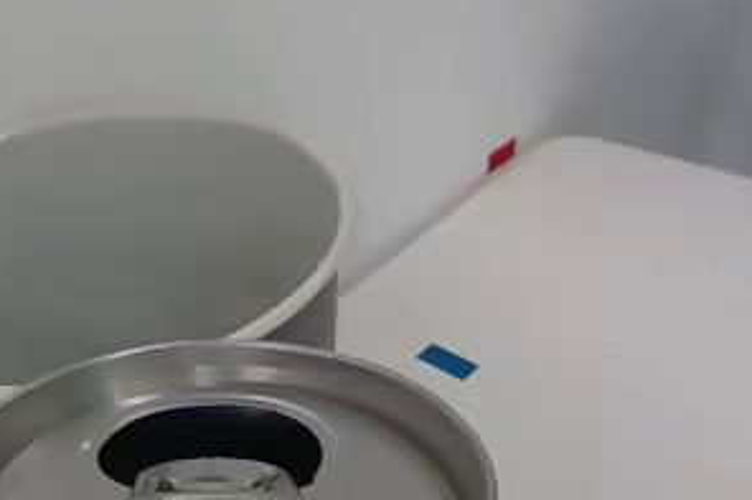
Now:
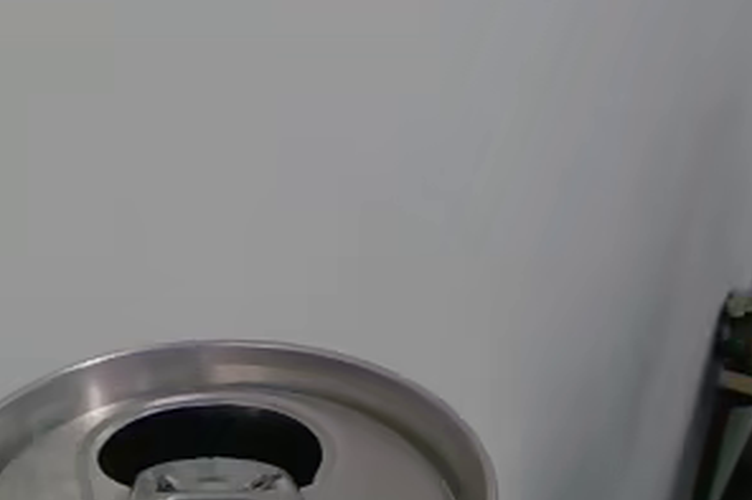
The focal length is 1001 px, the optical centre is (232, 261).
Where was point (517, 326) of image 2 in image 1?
out of view
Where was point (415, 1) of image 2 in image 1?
out of view
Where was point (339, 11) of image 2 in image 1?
out of view
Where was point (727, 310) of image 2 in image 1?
out of view
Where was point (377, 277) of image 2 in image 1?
out of view
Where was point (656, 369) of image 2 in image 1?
out of view
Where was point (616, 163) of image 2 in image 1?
out of view
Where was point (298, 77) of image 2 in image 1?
out of view
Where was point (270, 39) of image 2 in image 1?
out of view
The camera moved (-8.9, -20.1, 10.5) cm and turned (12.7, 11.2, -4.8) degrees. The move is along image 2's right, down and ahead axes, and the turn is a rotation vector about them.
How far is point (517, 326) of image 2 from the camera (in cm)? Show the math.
Match in image 1: out of view, so can't triangulate
Depth ≈ 69.1 cm
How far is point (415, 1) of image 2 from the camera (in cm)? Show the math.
Match in image 1: out of view, so can't triangulate
Depth ≈ 46.2 cm
